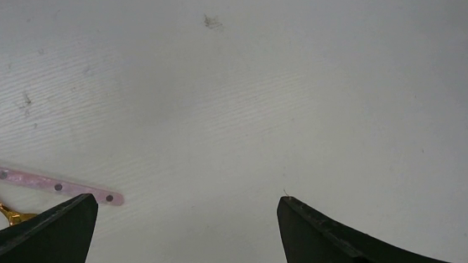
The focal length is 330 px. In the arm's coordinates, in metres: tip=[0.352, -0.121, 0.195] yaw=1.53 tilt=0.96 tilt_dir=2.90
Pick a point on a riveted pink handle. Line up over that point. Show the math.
Riveted pink handle: at (21, 178)
Going straight down, the gripper lands at: (144, 190)
Gap right in the image ≈ -0.109 m
Gap up in the image ≈ 0.011 m
Image right, in the arm's axes = (cos(yaw), sin(yaw)) = (cos(1.53), sin(1.53)) = (0.041, 0.999)
Image up, in the arm's axes = (-sin(yaw), cos(yaw)) = (-0.999, 0.041)
Move = gap right × image right + gap up × image up = -0.109 × (0.041, 0.999) + 0.011 × (-0.999, 0.041) = (-0.015, -0.108) m
Goal = tip + move = (0.352, -0.121) + (-0.015, -0.108) = (0.337, -0.229) m
Distance to move = √((-0.015)² + (-0.108)²) = 0.109 m
Lined up already (within 0.02 m)? 0.109 ≥ 0.02, so no
